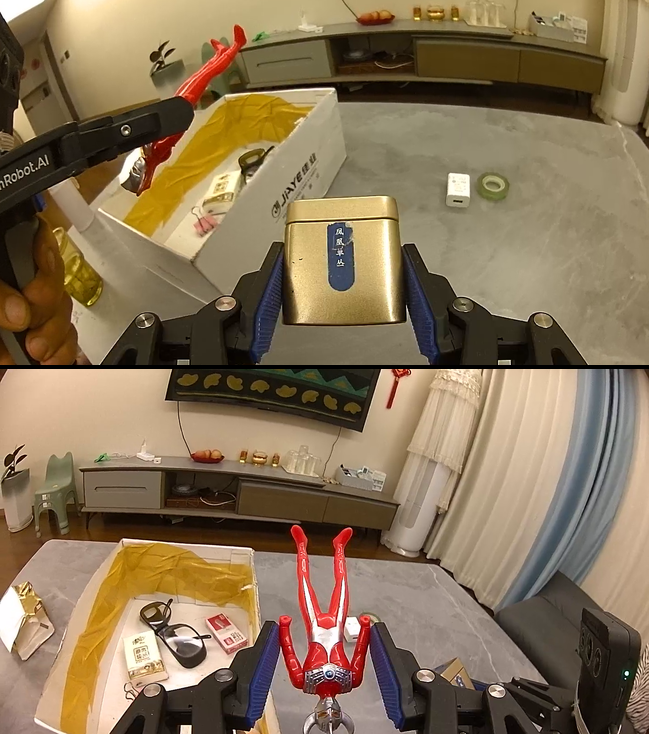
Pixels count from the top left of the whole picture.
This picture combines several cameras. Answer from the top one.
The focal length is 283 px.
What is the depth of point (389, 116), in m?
0.558
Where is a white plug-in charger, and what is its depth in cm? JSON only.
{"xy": [459, 189], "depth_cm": 34.0}
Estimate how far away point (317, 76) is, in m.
1.644
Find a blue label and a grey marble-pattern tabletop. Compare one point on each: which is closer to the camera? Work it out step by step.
Blue label: at (341, 272), depth ≈ 9.9 cm
Grey marble-pattern tabletop: at (551, 262), depth ≈ 24.8 cm
Compare the depths: 9.9 < 24.8
Closer: blue label
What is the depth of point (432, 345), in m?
0.065
